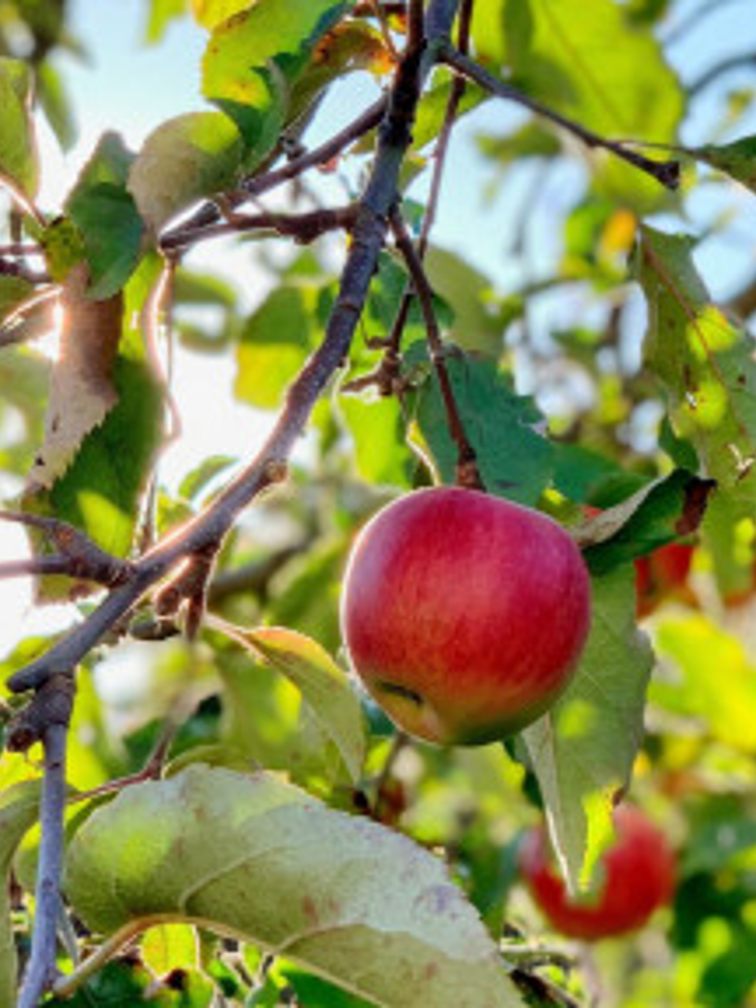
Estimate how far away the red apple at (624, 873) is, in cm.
200.4
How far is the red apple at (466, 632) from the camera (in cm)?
86.4
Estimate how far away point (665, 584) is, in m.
1.767
